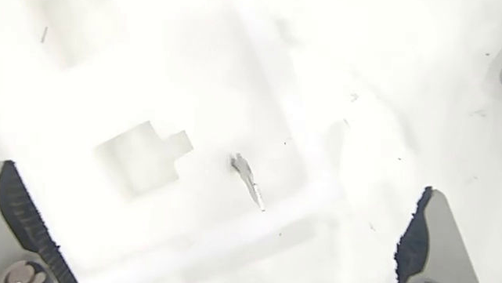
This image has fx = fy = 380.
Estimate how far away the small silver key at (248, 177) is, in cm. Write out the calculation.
Real size ≈ 3.2 cm
Opposite edges: (233, 154), (263, 201)
Size in pixels = √((263 − 233)² + (201 − 154)²) = 56 px
Distance from the camera = focal length × real size / size in pixels = 380 × 3.2 / 56 = 21.7 cm
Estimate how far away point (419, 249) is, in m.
0.104
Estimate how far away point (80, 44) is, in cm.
21.2
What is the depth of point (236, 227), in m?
0.224
